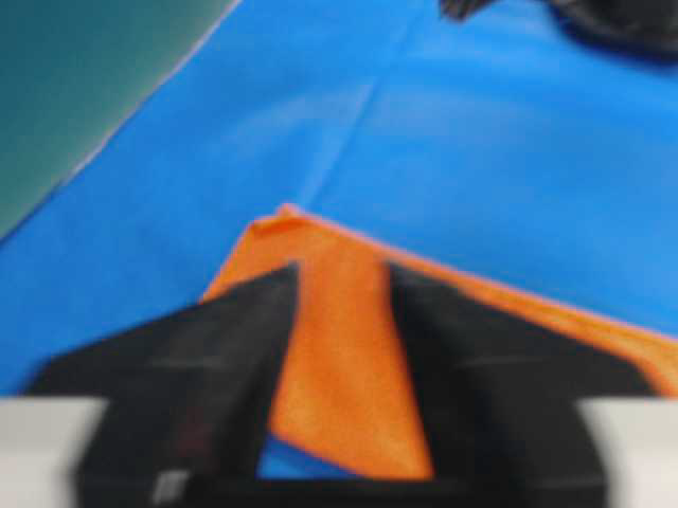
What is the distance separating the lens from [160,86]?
1.758ft

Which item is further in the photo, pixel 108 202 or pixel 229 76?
pixel 229 76

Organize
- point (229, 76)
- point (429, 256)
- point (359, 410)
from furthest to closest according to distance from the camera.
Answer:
point (229, 76)
point (429, 256)
point (359, 410)

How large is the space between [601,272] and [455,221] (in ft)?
0.324

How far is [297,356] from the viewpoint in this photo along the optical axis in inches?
14.76

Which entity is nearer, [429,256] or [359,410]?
[359,410]

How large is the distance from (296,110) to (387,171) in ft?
0.313

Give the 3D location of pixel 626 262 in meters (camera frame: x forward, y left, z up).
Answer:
(0.441, -0.196, -0.009)

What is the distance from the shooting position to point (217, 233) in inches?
17.10

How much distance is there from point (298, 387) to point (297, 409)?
1.3 cm

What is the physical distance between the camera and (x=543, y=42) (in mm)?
622

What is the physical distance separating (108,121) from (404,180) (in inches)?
8.80

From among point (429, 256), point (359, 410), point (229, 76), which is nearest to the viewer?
point (359, 410)

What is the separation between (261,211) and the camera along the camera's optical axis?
0.451 metres

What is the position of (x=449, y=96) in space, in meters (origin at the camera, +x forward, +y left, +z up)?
(0.555, -0.101, 0.126)

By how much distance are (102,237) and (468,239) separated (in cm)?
23.6

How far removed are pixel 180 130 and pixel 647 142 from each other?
1.192 feet

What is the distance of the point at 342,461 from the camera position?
0.335 metres

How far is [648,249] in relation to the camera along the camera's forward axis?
17.74 inches

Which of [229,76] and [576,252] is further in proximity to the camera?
[229,76]

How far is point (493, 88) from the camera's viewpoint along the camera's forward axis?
567 mm

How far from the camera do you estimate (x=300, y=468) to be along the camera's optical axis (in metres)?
0.334

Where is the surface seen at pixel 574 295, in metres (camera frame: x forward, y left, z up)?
(0.419, -0.154, -0.029)
